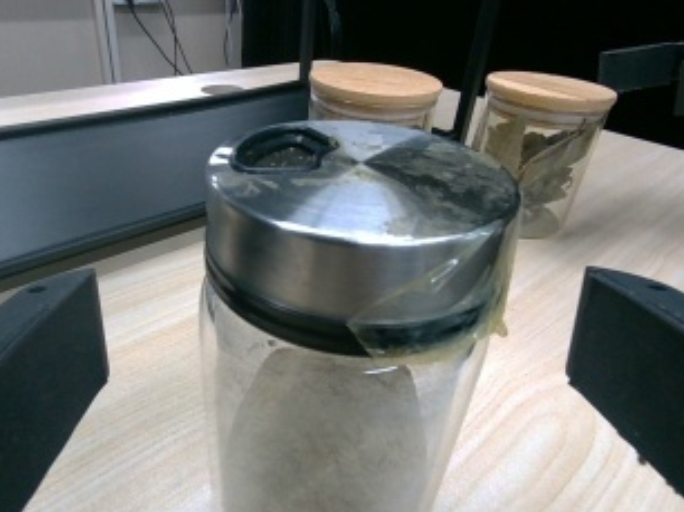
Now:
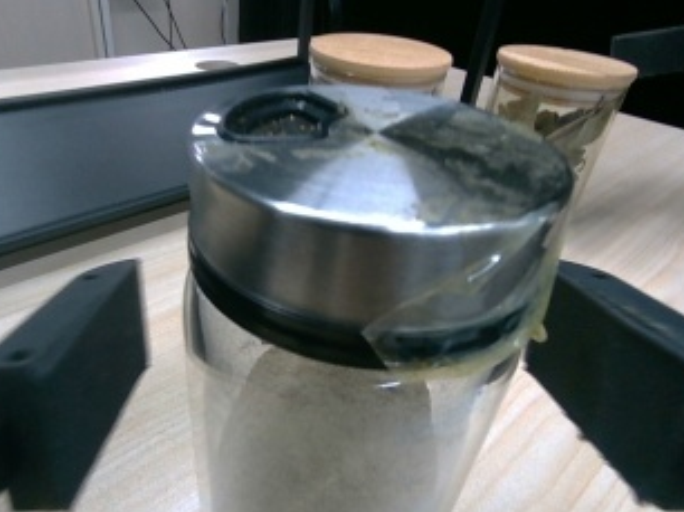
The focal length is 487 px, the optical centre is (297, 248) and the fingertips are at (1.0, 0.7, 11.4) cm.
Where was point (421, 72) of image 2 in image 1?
[412, 99]
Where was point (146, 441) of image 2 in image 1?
[160, 441]
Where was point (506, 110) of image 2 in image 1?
[495, 132]
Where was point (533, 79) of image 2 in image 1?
[519, 103]
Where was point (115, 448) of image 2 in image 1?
[130, 448]
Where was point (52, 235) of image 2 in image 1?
[71, 252]
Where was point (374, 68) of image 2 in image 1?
[369, 96]
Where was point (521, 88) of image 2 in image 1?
[509, 112]
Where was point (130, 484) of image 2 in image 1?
[147, 479]
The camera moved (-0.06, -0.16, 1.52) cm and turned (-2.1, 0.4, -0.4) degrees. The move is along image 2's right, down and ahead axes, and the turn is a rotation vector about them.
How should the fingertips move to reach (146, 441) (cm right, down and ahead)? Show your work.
Same point in image 1: (160, 441)
Lens distortion: small
Corrected for the turn = (160, 441) rotated by (2.1, -0.4, 0.4) degrees = (157, 420)
Parallax in y = 420 - 441 = -21 px
Pixels from centre = 420 - 248 = 172 px
Depth = (focal length × move down - pixels from centre × move ahead) / parallax = (487 × (-0.16) - 172 × 1.52) / (-21) = (-77.92 - 261.44) / (-21) = -339.36 / (-21) = 16.2 cm
Right of the camera = (x - centre x) × depth / focal length = (146 - 297) × 16.2 / 487 = -5.0 cm
Down from the camera = (y - centre y) × depth / focal length = (441 - 248) × 16.2 / 487 = 6.4 cm
Offset = (right, down, depth) - fingertips = (-5.0, 6.4, 16.2) - (1.0, 0.7, 11.4) = (-6.0, 5.7, 4.8) cm
Between the fingers? no
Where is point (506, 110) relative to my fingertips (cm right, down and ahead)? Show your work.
Same point in image 1: (495, 132)
Lens distortion: small
Corrected for the turn = (495, 132) rotated by (2.1, -0.4, 0.4) degrees = (494, 115)
Parallax in x = 494 - 506 = -12 px
Pixels from centre = 494 - 297 = 197 px
Depth = (focal length × move right - pixels from centre × move ahead) / parallax = (487 × (-0.06) - 197 × 1.52) / (-12) = (-29.22 - 299.44) / (-12) = -328.66 / (-12) = 27.4 cm
Right of the camera = (x - centre x) × depth / focal length = (506 - 297) × 27.4 / 487 = 11.8 cm
Down from the camera = (y - centre y) × depth / focal length = (110 - 248) × 27.4 / 487 = -7.8 cm
Offset = (right, down, depth) - fingertips = (11.8, -7.8, 27.4) - (1.0, 0.7, 11.4) = (10.8, -8.5, 16.0) cm
Between the fingers? no
